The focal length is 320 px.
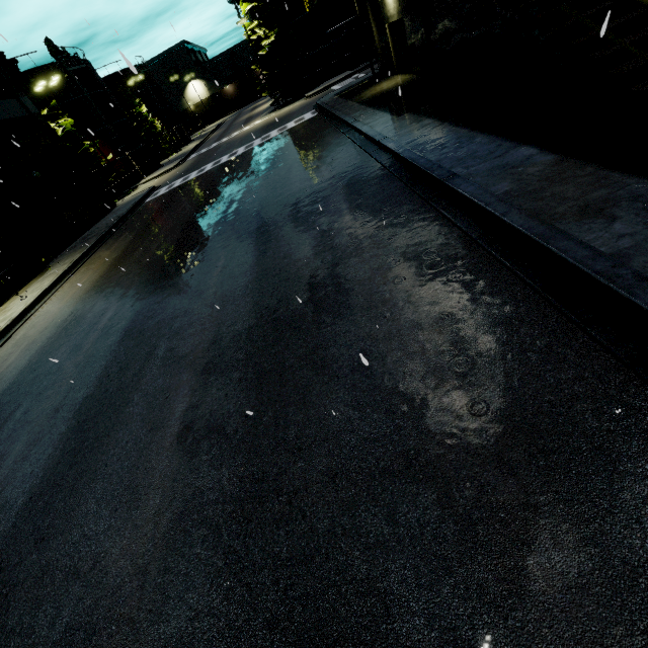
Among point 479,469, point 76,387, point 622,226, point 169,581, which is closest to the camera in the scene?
point 479,469

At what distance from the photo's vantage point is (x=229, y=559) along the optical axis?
3.16 metres

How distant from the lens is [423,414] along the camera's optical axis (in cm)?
345

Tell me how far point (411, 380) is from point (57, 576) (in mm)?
4736

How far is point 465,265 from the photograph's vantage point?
4910 mm

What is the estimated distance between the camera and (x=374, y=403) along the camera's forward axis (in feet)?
12.4

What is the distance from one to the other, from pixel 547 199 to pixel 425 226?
1.93 meters

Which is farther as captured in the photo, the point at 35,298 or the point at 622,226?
the point at 35,298

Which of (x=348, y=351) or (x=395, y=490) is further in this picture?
(x=348, y=351)

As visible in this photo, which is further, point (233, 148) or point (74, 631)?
point (233, 148)

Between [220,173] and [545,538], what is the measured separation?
22732 millimetres

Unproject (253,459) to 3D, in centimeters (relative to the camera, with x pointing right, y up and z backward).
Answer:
(-84, -162, -389)

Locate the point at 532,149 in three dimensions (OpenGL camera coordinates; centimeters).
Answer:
(395, 332, -616)

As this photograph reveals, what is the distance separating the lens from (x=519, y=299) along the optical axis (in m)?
4.05

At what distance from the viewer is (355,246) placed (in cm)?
669

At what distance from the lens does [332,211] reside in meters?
8.58

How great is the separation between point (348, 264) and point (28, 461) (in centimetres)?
675

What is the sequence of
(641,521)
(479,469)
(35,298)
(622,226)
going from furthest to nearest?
(35,298)
(622,226)
(479,469)
(641,521)

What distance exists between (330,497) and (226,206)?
13072mm

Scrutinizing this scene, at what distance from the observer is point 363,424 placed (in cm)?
364

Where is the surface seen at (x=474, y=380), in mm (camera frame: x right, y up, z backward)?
(1625, -607, -3502)

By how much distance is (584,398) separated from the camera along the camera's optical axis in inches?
116

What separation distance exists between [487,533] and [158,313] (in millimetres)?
8122
